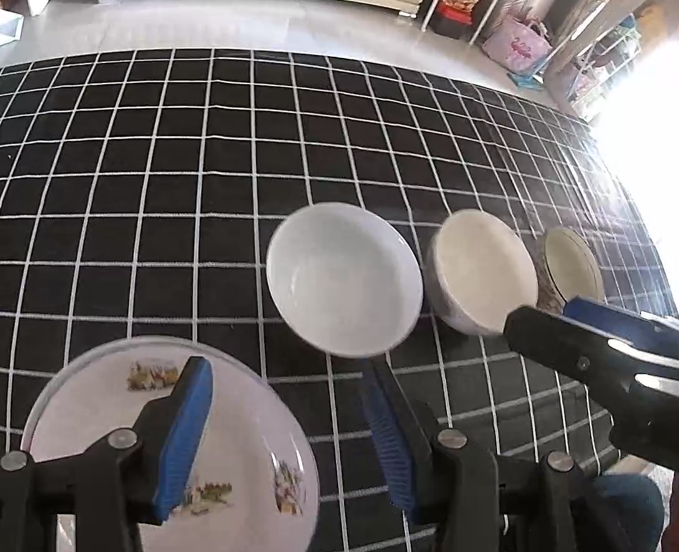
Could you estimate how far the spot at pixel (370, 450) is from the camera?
The spot at pixel (370, 450) sits about 11 inches away.
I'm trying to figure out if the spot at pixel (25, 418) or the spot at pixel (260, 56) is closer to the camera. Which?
The spot at pixel (25, 418) is in front.
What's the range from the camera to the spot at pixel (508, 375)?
Looks like 13 inches.
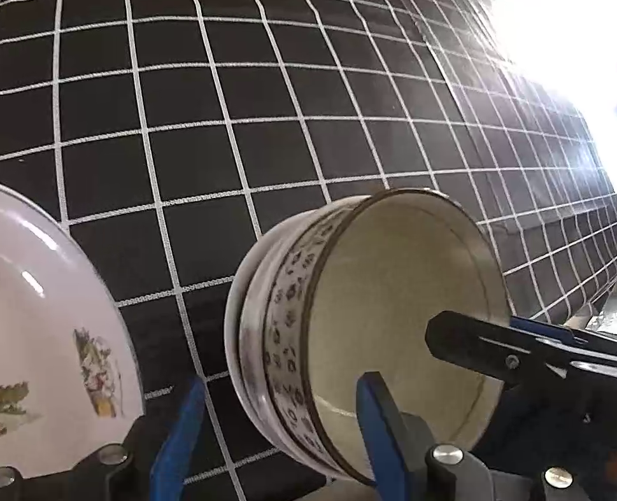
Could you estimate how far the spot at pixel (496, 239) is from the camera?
The spot at pixel (496, 239) sits about 11 inches away.
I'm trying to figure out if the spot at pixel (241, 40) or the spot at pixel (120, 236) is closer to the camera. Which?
The spot at pixel (120, 236) is in front.
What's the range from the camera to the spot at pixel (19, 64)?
Looks like 6 inches.
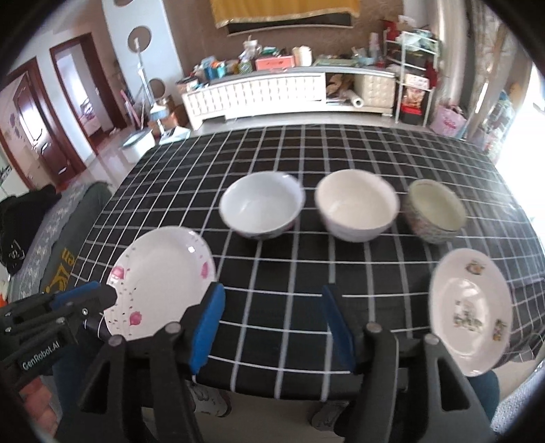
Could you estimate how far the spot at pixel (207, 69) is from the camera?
The spot at pixel (207, 69) sits about 49 inches away.
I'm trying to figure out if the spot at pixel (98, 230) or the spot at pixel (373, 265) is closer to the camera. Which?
The spot at pixel (373, 265) is in front.
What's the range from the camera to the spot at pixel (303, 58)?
Looks like 46 inches.
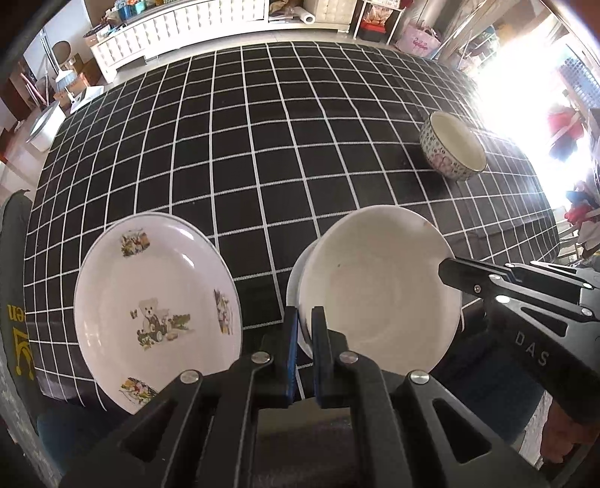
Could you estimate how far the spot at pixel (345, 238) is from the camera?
The spot at pixel (345, 238) sits about 6 inches away.
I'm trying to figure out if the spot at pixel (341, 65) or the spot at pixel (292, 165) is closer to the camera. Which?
The spot at pixel (292, 165) is in front.
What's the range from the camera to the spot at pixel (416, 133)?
Looks like 11 inches.
